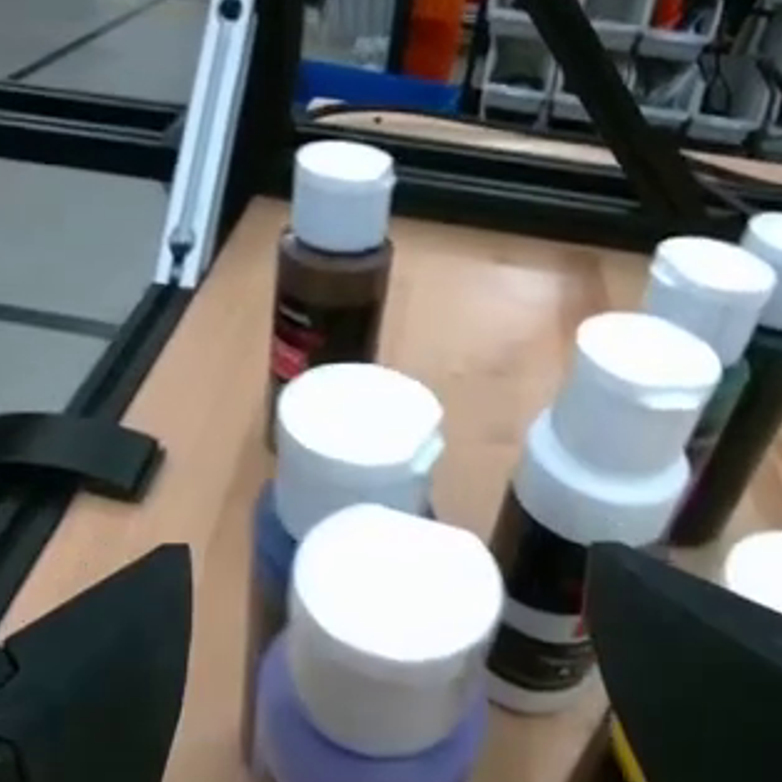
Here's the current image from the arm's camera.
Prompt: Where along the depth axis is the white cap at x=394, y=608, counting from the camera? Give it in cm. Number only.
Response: 9.8

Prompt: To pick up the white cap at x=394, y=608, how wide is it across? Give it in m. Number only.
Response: 0.024

